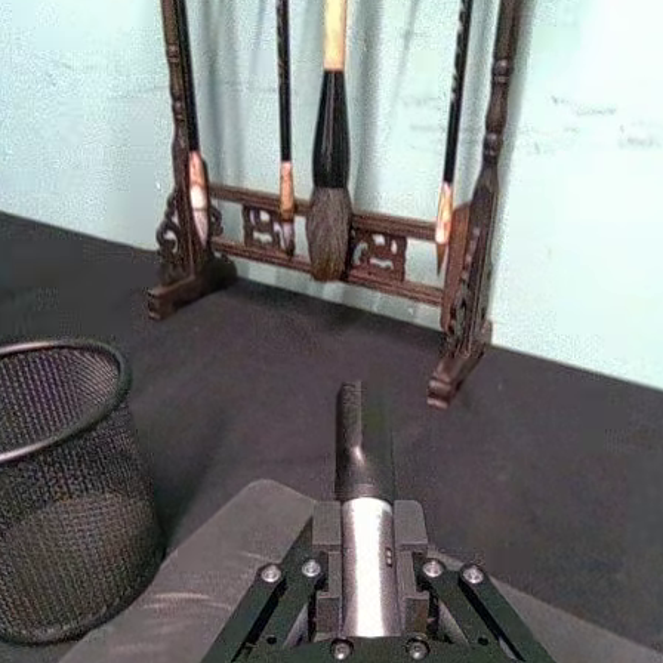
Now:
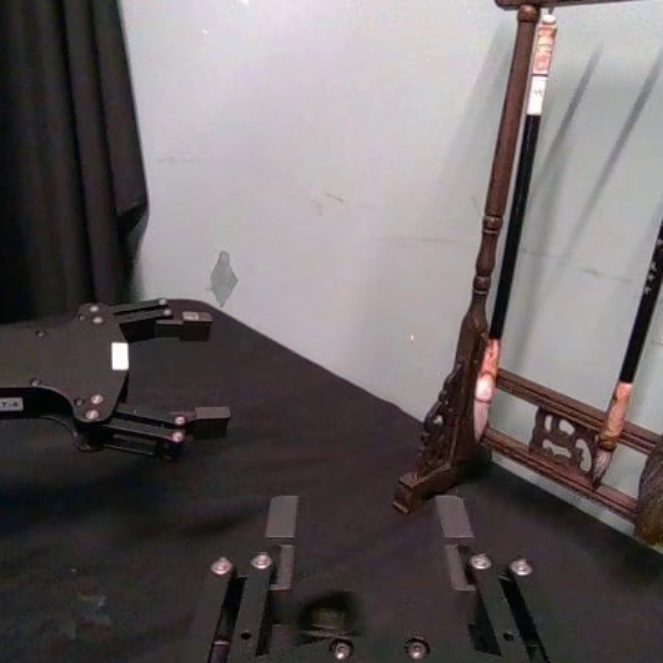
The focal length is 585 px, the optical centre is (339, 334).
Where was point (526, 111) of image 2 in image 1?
out of view
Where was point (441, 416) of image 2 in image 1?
[172, 231]
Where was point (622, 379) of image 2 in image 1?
[283, 160]
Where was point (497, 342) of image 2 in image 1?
[197, 154]
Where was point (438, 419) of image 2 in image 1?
[170, 234]
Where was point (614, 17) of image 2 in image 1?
out of view
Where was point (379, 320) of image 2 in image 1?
[128, 177]
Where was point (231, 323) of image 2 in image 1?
out of view
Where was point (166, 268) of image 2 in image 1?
out of view
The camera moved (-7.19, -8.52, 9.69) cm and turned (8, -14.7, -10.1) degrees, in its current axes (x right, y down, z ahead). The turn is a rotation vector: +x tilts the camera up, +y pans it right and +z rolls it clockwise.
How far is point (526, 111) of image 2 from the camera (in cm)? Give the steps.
Same point in image 1: out of view, so can't triangulate
Estimated depth ≈ 32.2 cm
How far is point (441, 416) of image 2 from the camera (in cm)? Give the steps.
Same point in image 1: (172, 231)
Lens distortion: small
Without the rotation = (172, 231) rotated by (-8, 14.7, 10.1) degrees = (340, 303)
Disparity in y = 303 - 416 = -113 px
Pixels from centre = 303 - 334 = -31 px
Depth = (focal length · move down - pixels from centre · move ahead) / disparity = (585 · (-8.52) - (-31) · 9.69) / (-113) = (-4984.2 - (-300.39)) / (-113) = -4683.81 / (-113) = 41.4 cm
